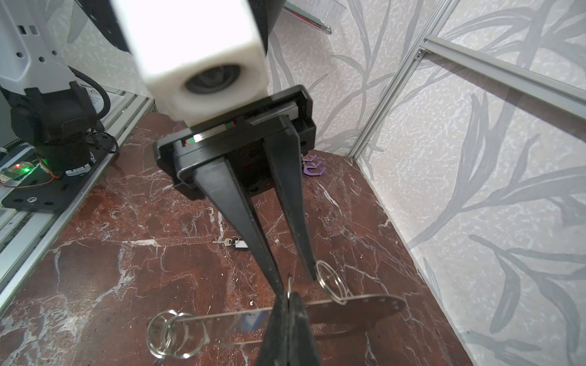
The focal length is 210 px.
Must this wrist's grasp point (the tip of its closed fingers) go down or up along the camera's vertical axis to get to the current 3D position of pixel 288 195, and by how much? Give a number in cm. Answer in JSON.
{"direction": "up", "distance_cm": 4.5}

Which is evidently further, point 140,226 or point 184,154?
point 140,226

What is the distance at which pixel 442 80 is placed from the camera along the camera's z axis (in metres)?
0.558

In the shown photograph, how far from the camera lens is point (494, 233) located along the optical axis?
0.415 metres

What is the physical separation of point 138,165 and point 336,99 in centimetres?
60.5

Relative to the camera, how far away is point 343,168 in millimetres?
726

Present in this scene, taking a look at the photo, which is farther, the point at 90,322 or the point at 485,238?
the point at 485,238

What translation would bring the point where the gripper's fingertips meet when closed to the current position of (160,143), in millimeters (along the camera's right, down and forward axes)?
(-73, -73, 28)

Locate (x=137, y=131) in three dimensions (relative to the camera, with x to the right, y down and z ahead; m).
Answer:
(-0.370, -0.125, 0.515)

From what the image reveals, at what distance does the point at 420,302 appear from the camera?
0.440m

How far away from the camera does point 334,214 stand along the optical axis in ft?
1.788

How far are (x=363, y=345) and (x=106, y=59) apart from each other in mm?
864

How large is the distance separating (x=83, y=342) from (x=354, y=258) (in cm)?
45.1

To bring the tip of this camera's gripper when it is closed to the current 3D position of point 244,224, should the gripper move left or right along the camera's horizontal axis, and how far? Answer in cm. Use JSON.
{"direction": "left", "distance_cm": 2.1}

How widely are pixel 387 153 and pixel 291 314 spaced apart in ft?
2.391

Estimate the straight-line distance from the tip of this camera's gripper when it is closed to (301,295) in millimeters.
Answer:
305

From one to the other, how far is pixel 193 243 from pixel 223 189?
29.9 cm

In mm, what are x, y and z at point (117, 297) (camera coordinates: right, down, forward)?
(-228, 144, 280)

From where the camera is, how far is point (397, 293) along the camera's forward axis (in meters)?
0.437

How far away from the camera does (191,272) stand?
0.333 metres

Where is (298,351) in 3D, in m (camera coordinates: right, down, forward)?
(0.004, 0.047, 0.062)

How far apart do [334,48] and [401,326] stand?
2.201ft

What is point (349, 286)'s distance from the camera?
0.413 m

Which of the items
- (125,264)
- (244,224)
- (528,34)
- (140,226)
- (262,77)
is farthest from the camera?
(528,34)

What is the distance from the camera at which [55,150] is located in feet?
1.075

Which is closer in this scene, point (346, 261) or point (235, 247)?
point (235, 247)

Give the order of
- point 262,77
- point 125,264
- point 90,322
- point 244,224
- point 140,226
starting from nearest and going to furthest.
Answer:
point 262,77 < point 244,224 < point 90,322 < point 125,264 < point 140,226
